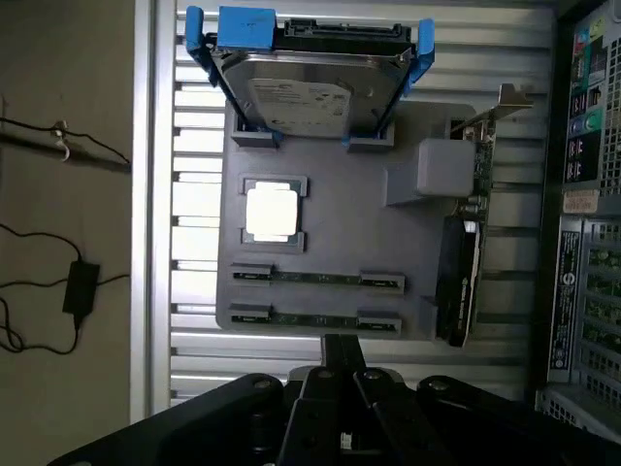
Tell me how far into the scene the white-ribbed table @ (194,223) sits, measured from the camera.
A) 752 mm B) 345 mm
B
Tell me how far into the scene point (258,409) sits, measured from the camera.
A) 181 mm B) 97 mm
B
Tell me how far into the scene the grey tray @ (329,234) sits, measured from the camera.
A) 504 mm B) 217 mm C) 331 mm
C
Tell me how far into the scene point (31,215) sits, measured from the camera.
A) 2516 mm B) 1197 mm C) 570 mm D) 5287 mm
B
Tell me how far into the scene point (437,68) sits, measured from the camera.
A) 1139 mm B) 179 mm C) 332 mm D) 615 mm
C
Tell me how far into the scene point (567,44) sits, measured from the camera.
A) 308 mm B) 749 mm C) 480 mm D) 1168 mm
A
